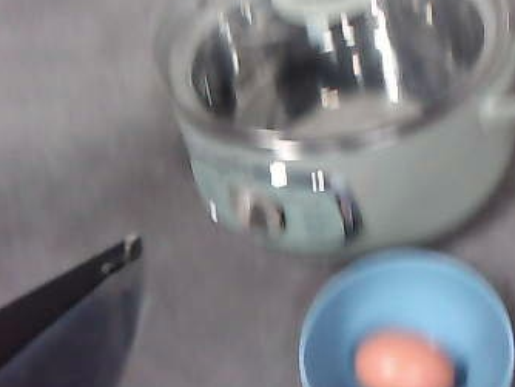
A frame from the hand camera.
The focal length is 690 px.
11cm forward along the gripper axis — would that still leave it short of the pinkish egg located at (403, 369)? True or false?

True.

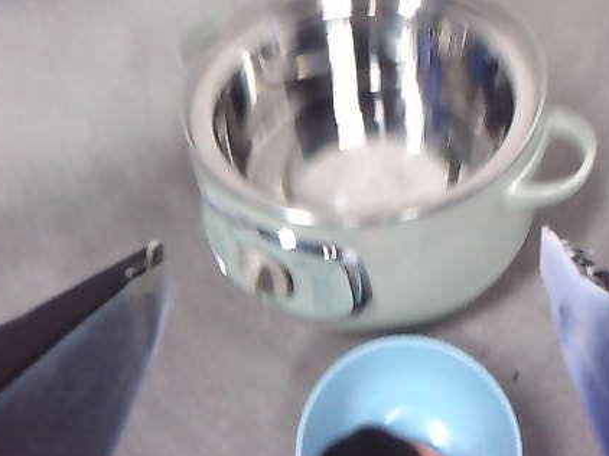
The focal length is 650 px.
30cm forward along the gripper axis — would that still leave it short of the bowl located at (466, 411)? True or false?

False.

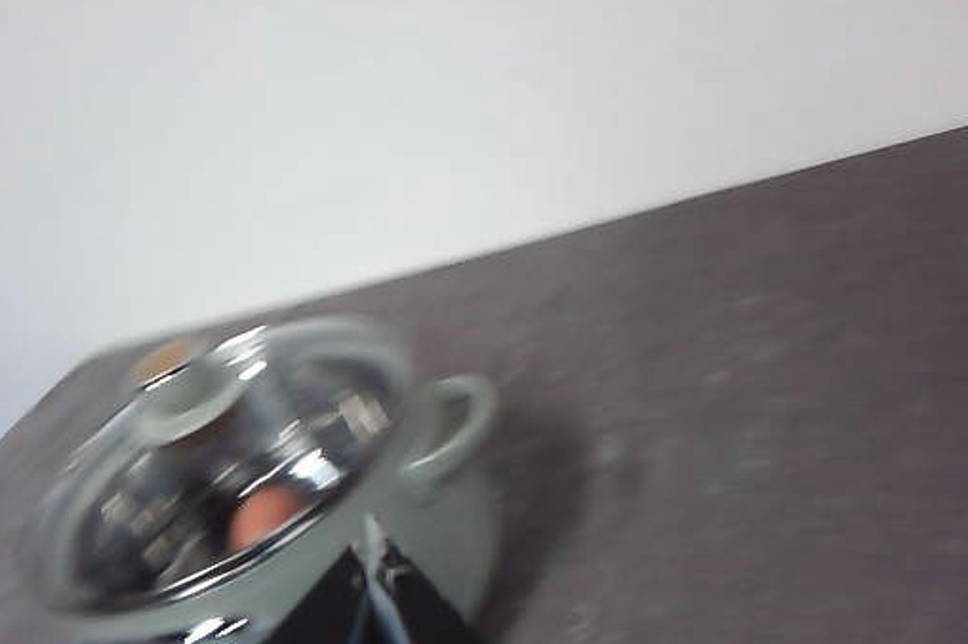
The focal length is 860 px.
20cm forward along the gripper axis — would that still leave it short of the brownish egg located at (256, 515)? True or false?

True.

